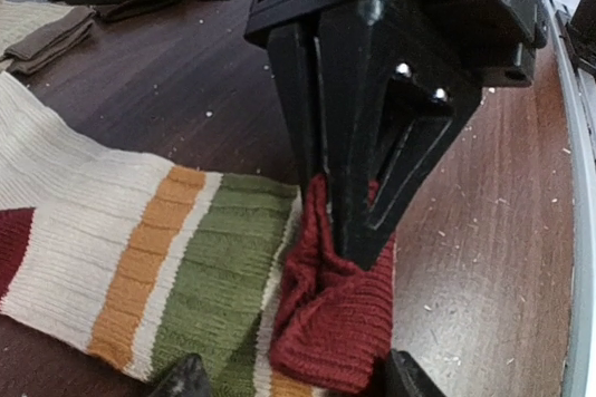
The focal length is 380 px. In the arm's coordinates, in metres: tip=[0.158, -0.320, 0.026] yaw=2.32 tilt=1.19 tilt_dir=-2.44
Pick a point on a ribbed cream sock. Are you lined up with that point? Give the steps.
Ribbed cream sock: pixel (126, 233)
Where the gripper would land if lowered straight down: (296, 369)
Gap right in the picture ≈ -0.061 m
Gap up in the picture ≈ 0.044 m
Picture right, in the arm's axes = (cos(yaw), sin(yaw)) = (cos(2.32), sin(2.32)) = (-0.681, 0.732)
Picture up, in the arm's axes = (-sin(yaw), cos(yaw)) = (-0.732, -0.681)
Move = gap right × picture right + gap up × picture up = -0.061 × (-0.681, 0.732) + 0.044 × (-0.732, -0.681) = (0.009, -0.075) m
New position = tip + move = (0.158, -0.320) + (0.009, -0.075) = (0.167, -0.395) m
Length of the move = √(0.009² + (-0.075)²) = 0.076 m
Lined up (within 0.02 m)? 0.076 ≥ 0.02, so no
